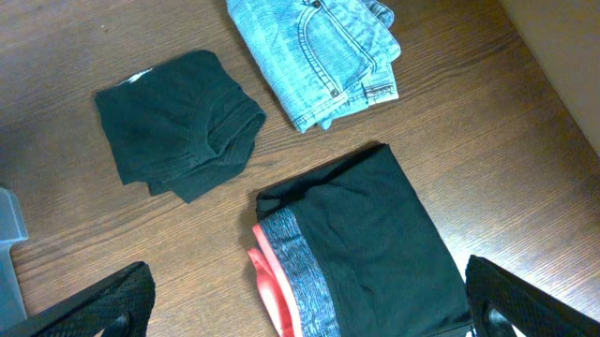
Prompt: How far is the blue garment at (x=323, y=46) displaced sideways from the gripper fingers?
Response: Estimate: 2.9 centimeters to the right.

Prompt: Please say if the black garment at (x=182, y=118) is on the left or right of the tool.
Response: Left, judging by the image.

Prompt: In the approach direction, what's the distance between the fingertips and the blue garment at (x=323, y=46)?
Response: Approximately 30.6 centimeters.

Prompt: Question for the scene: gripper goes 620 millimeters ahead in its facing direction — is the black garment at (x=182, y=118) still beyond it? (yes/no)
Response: No.

